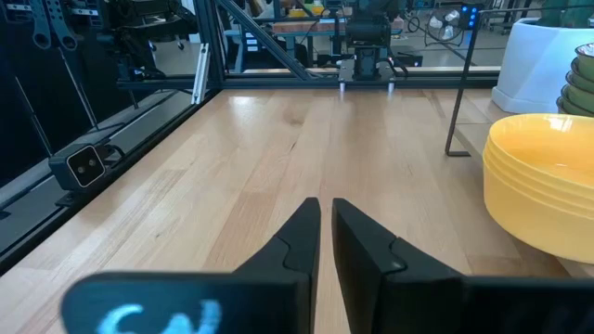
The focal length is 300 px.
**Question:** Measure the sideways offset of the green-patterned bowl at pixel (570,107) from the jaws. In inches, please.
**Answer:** For the green-patterned bowl at pixel (570,107): 10.5 inches right.

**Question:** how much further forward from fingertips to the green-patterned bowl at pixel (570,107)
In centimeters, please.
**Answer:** 20.7 centimeters more.

